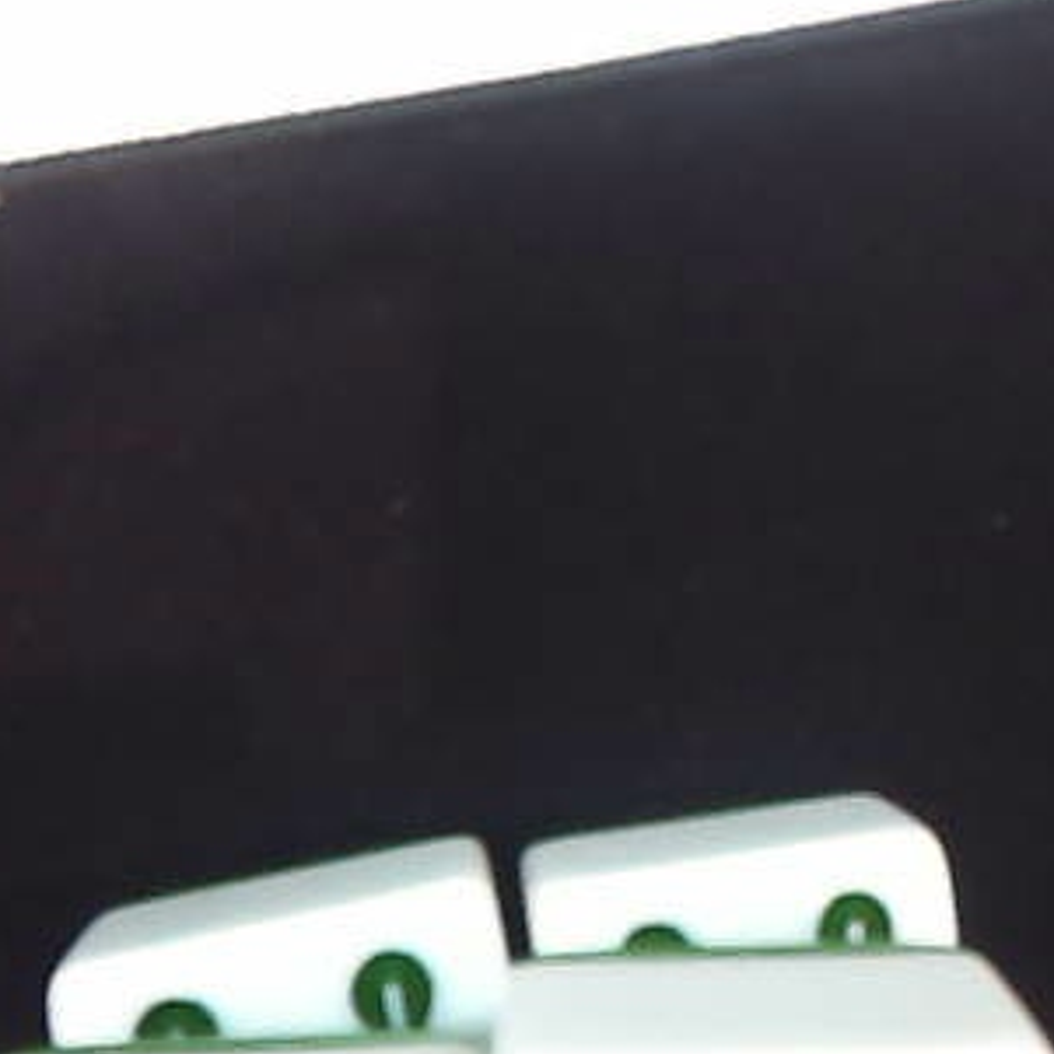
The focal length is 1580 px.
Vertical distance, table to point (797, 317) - 0 cm
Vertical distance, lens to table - 14 cm
